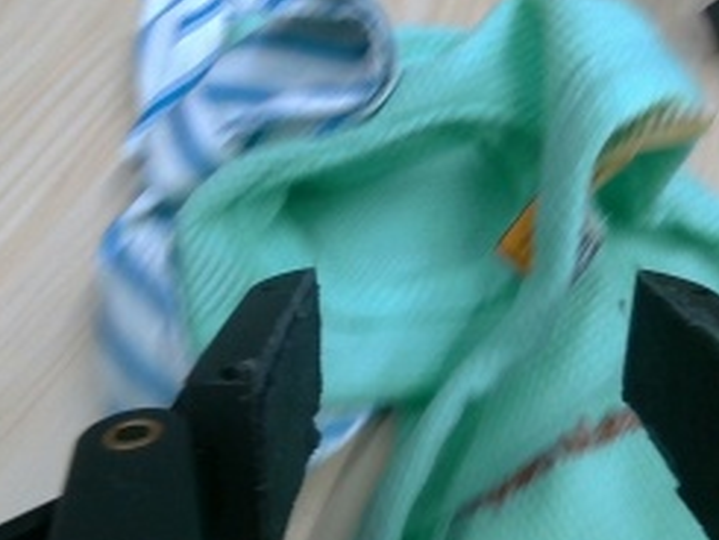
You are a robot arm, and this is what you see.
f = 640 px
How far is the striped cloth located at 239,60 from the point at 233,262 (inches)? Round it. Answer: Around 3 inches.
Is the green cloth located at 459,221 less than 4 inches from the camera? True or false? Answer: false
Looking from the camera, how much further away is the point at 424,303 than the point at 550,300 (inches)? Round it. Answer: Around 1 inch deeper.
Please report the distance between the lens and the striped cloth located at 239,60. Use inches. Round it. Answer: Looks like 7 inches.
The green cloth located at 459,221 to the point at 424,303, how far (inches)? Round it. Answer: About 1 inch, straight-line.
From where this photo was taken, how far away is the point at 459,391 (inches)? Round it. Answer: About 6 inches from the camera.
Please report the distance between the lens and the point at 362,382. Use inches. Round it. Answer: The depth is 6 inches.
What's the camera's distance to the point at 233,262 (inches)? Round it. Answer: 6 inches from the camera.
